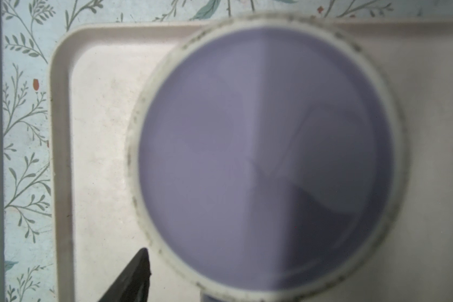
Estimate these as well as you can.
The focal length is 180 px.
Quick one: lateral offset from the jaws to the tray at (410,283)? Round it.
6 in to the right to line up with the tray at (410,283).
